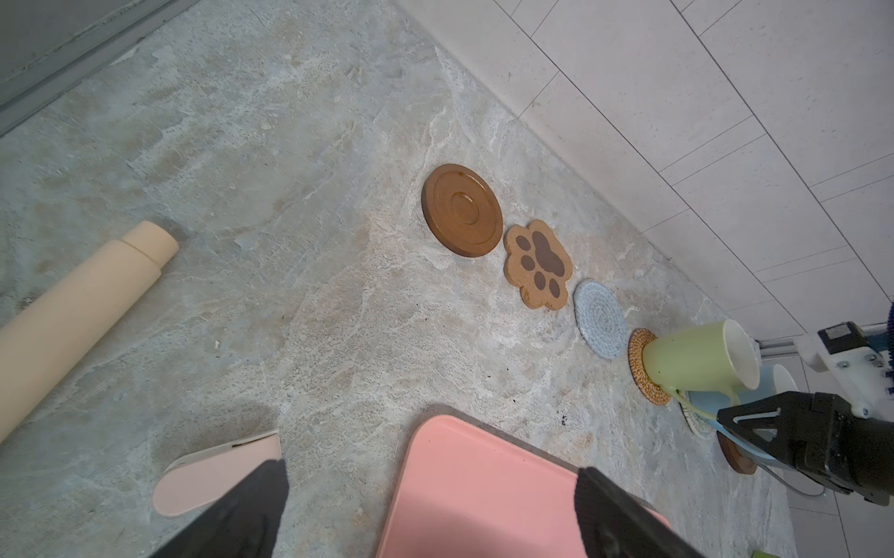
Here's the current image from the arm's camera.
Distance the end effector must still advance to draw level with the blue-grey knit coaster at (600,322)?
The blue-grey knit coaster at (600,322): 31.4 cm.
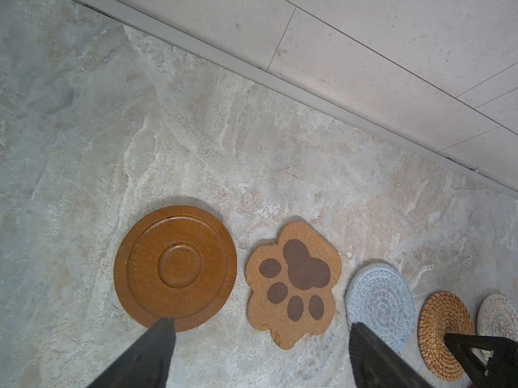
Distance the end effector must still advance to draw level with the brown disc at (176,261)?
The brown disc at (176,261): 10.5 cm.
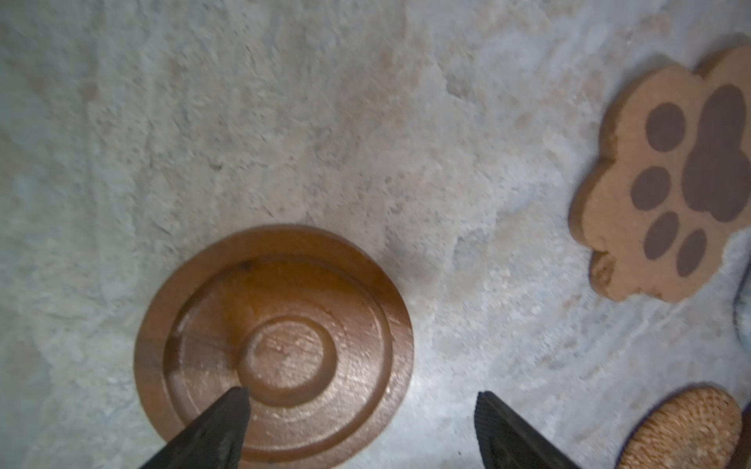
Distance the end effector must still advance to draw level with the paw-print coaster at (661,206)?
The paw-print coaster at (661,206): 6.2 cm.
